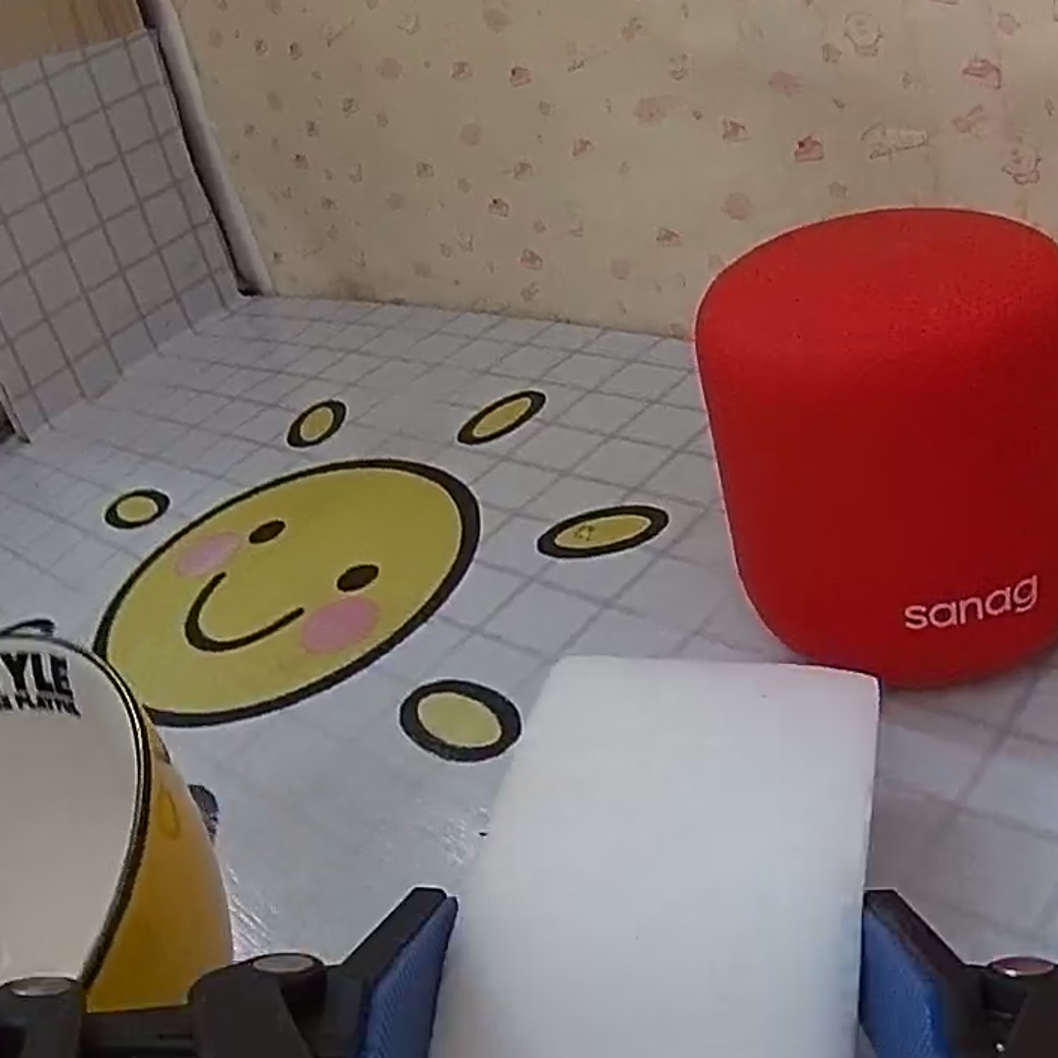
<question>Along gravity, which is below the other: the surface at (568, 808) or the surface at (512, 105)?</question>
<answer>the surface at (568, 808)</answer>
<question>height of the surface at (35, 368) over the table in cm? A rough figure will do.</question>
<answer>roughly 3 cm</answer>
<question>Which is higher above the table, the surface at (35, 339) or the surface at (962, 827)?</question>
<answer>the surface at (35, 339)</answer>
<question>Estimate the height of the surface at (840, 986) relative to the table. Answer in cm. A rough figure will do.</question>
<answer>roughly 5 cm</answer>
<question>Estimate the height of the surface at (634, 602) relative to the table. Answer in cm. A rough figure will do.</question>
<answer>roughly 0 cm</answer>
